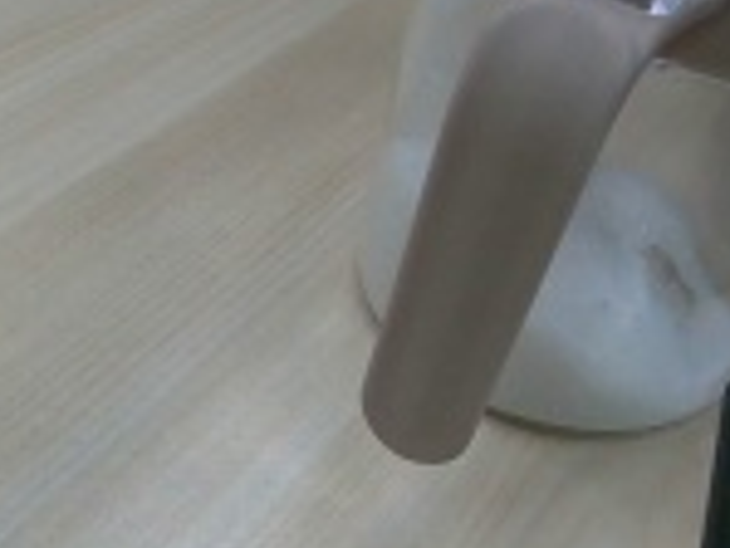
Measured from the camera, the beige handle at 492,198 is 13.1 centimeters away.
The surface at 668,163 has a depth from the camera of 15.6 centimeters.
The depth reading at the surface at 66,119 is 24.2 centimeters.
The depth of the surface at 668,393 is 19.3 centimeters.
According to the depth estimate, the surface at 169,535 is 16.7 centimeters from the camera.
